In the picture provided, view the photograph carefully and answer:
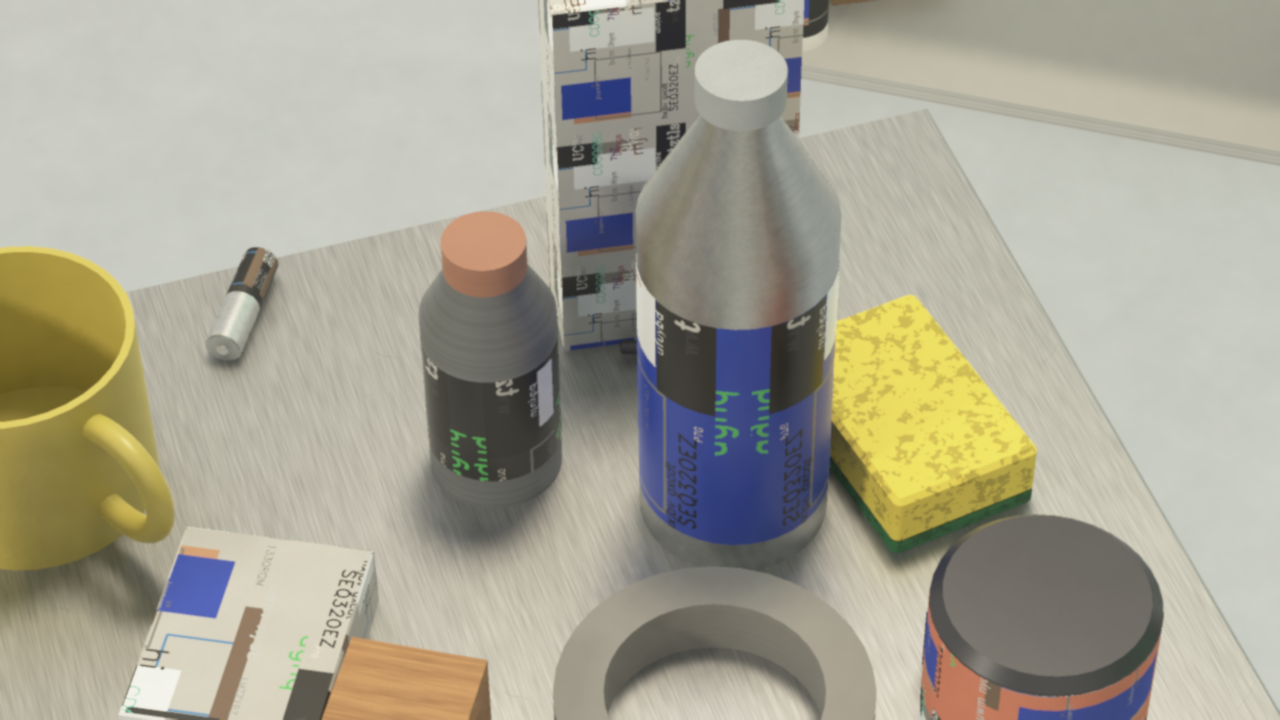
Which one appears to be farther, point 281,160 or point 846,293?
point 281,160

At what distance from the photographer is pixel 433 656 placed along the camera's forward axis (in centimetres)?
108.6

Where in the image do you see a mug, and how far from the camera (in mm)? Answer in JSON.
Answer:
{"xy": [84, 442], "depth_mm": 1142}

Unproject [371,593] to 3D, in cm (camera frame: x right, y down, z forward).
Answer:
(-9.5, 8.3, 114.8)

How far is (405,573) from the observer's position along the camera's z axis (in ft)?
3.848

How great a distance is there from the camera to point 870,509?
118.1 cm

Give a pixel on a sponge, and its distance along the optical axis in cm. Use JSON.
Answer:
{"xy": [920, 429], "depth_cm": 118.1}

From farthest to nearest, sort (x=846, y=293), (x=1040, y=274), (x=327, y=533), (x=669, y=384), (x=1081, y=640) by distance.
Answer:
(x=1040, y=274) > (x=846, y=293) > (x=327, y=533) > (x=669, y=384) > (x=1081, y=640)

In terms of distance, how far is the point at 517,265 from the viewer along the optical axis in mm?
1126

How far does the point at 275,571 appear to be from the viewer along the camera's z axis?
3.728 feet

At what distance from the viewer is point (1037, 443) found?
3.985 feet

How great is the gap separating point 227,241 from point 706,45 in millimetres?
1556

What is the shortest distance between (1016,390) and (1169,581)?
10.6 centimetres

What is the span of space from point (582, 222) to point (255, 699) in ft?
0.737

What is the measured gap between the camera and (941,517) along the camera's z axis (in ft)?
3.851

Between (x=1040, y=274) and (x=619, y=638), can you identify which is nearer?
(x=619, y=638)

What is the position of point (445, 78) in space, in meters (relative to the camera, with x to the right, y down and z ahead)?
(-0.168, -0.244, 2.802)

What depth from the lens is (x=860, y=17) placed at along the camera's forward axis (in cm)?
282.9

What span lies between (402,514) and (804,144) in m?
0.254
